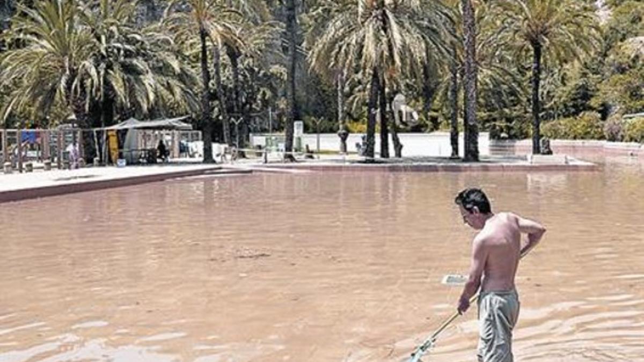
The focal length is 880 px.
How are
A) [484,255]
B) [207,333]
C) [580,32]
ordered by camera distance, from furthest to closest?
[580,32]
[207,333]
[484,255]

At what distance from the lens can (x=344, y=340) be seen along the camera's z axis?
755cm

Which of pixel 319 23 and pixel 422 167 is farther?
pixel 319 23

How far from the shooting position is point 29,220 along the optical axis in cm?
1764

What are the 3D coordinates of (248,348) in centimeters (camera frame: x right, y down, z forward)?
(-61, 140, 731)

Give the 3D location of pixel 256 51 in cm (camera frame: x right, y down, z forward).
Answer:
(-387, -761, 5153)

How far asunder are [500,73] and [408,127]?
12.3 metres

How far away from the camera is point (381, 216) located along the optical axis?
1752cm

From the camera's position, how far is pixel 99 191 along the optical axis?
2559 centimetres

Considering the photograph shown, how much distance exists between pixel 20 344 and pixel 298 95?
209ft

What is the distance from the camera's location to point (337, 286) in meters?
9.96

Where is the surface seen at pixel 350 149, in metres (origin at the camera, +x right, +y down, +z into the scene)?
(1.97, -2.17, 61.16)

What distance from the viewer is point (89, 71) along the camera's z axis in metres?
35.9

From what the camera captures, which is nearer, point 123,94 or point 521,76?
point 123,94

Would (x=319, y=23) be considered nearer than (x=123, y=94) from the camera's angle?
No

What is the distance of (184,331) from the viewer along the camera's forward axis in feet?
25.9

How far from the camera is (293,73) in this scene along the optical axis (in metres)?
40.5

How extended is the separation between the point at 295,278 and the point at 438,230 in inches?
193

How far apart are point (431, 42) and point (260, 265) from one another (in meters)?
27.2

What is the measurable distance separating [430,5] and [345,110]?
27.6m

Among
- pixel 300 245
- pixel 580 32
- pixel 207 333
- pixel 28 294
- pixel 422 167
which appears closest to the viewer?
pixel 207 333

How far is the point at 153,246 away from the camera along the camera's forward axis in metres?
13.5

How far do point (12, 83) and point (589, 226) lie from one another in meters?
33.0
